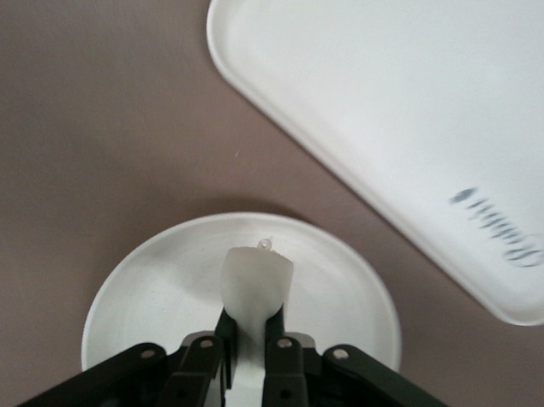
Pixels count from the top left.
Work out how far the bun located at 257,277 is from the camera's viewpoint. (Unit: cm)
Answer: 13.8
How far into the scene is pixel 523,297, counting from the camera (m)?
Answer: 0.211
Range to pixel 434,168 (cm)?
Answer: 19.2
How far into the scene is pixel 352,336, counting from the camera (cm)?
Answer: 20.9
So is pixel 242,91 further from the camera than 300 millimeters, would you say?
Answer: No
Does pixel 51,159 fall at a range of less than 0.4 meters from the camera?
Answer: Yes
